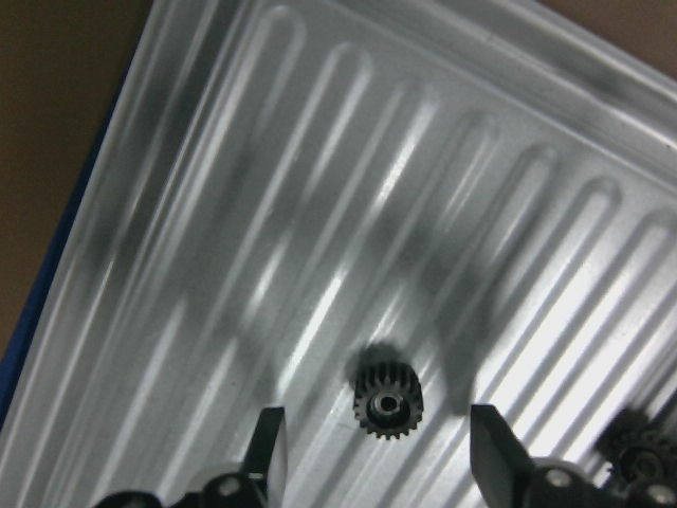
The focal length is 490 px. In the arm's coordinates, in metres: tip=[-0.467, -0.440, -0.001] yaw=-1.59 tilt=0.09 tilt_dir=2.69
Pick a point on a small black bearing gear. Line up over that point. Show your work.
Small black bearing gear: pixel (388, 402)
Spot straight below the gripper: (376, 431)
Gap right in the image ~ 0.004 m
Gap up in the image ~ 0.013 m
Image right, in the arm's axes = (cos(yaw), sin(yaw)) = (cos(-1.59), sin(-1.59)) = (-0.019, -1.000)
Image up, in the arm's axes = (-sin(yaw), cos(yaw)) = (1.000, -0.019)
Move = gap right * image right + gap up * image up = 0.004 * (-0.019, -1.000) + 0.013 * (1.000, -0.019) = (0.013, -0.004) m
New position = tip + move = (-0.467, -0.440) + (0.013, -0.004) = (-0.454, -0.444) m
Distance to move = sqrt(0.013**2 + (-0.004)**2) = 0.014 m
Lined up before moving (within 0.02 m)? 0.014 < 0.02, so yes
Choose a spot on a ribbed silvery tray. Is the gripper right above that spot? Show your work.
Ribbed silvery tray: pixel (317, 191)
Spot straight below the gripper: (376, 431)
Gap right in the image ~ -0.017 m
Gap up in the image ~ 0.079 m
Image right, in the arm's axes = (cos(yaw), sin(yaw)) = (cos(-1.59), sin(-1.59)) = (-0.019, -1.000)
Image up, in the arm's axes = (-sin(yaw), cos(yaw)) = (1.000, -0.019)
Move = gap right * image right + gap up * image up = -0.017 * (-0.019, -1.000) + 0.079 * (1.000, -0.019) = (0.079, 0.015) m
New position = tip + move = (-0.467, -0.440) + (0.079, 0.015) = (-0.388, -0.425) m
Distance to move = sqrt(0.079**2 + 0.015**2) = 0.080 m
Lined up (within 0.02 m)? 0.080 >= 0.02, so no
